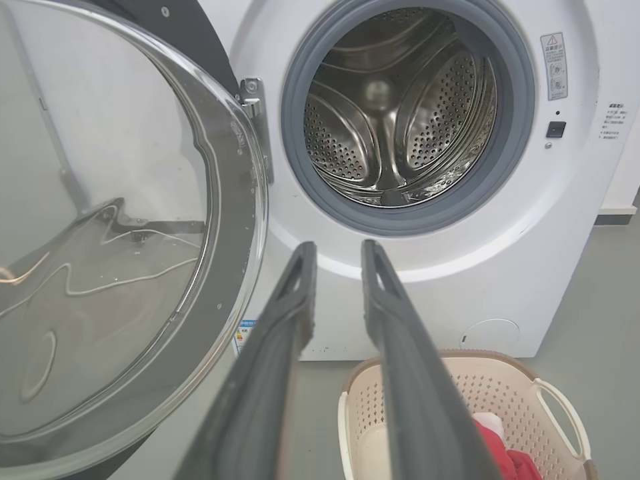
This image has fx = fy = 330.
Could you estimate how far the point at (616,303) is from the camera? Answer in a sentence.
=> The depth of the point at (616,303) is 785 mm.
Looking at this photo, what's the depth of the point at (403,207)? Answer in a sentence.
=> In camera coordinates, the point at (403,207) has a depth of 529 mm.
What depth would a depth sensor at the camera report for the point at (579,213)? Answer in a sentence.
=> From the viewpoint of this photo, the point at (579,213) is 460 mm away.
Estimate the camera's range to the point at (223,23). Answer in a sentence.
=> The camera sees the point at (223,23) at a depth of 376 mm.
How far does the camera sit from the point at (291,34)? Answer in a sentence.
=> The camera sees the point at (291,34) at a depth of 394 mm.
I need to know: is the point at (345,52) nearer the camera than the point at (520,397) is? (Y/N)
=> N.
